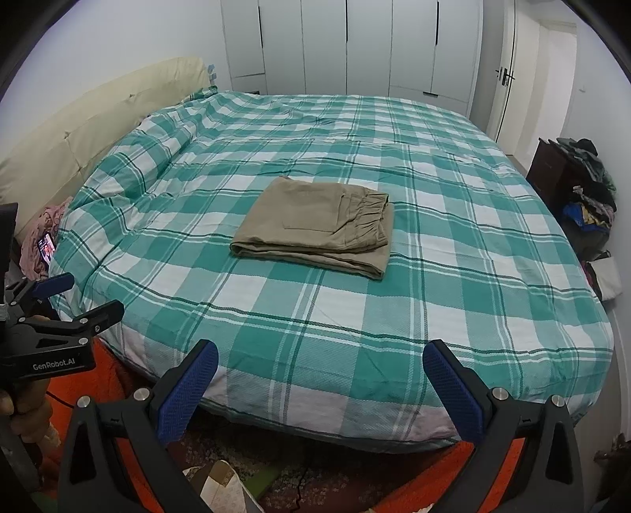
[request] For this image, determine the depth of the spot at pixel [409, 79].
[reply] 1.537 m
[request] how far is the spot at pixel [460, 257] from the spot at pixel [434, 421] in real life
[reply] 0.316 m
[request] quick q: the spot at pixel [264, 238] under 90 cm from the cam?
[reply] yes
